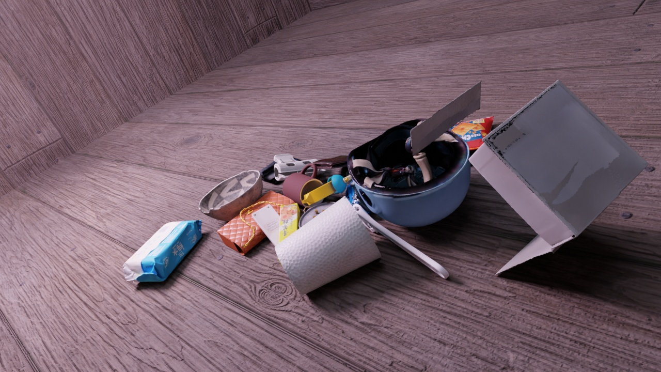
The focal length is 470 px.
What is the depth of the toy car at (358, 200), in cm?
105.1
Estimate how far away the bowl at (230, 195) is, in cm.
123.9
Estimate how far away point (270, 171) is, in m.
1.36
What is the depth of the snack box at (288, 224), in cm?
101.7
